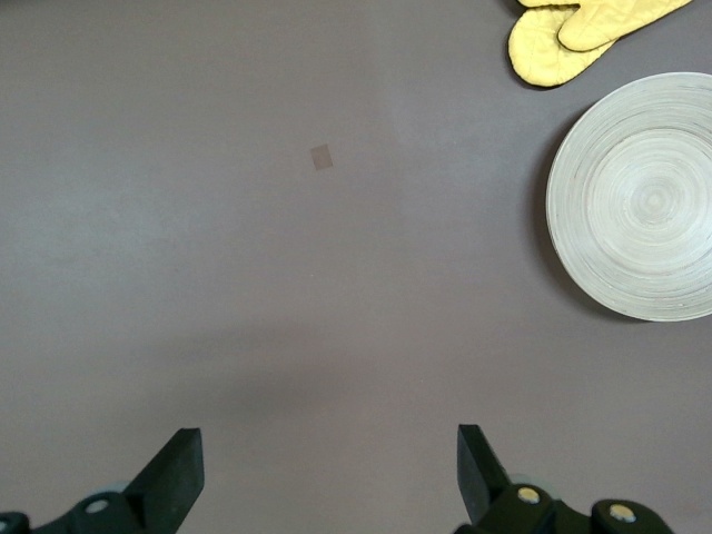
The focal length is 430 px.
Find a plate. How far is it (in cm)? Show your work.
Location: (629, 189)
Endpoints: (629, 83), (629, 315)
Span in the image = 315 − 83 = 232 px
Physical span ≈ 28.2 cm
Depth = focal length × physical span / span in the image = 430 × 28.2 / 232 = 52.3 cm
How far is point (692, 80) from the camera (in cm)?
51.4
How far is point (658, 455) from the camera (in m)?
0.585
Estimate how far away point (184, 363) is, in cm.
60.1
